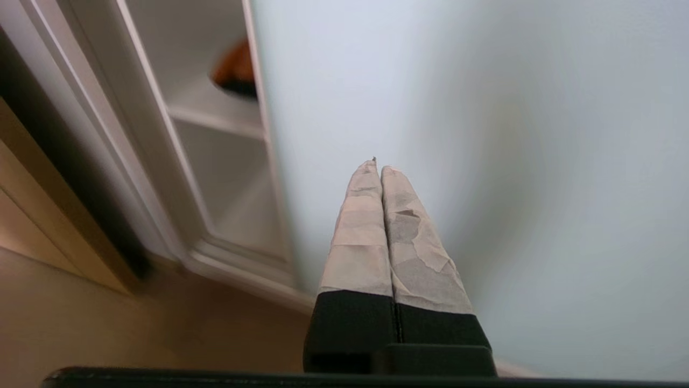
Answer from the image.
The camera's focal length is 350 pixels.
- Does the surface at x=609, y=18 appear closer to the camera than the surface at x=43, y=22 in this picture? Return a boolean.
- True
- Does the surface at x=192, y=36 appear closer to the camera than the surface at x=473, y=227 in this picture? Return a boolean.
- False
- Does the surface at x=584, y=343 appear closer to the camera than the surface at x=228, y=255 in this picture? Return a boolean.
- True
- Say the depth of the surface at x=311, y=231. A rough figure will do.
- Roughly 77 centimeters.
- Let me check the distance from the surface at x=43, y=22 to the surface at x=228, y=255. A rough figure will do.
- Roughly 71 centimeters.
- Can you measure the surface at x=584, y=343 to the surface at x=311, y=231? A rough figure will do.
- Roughly 61 centimeters.
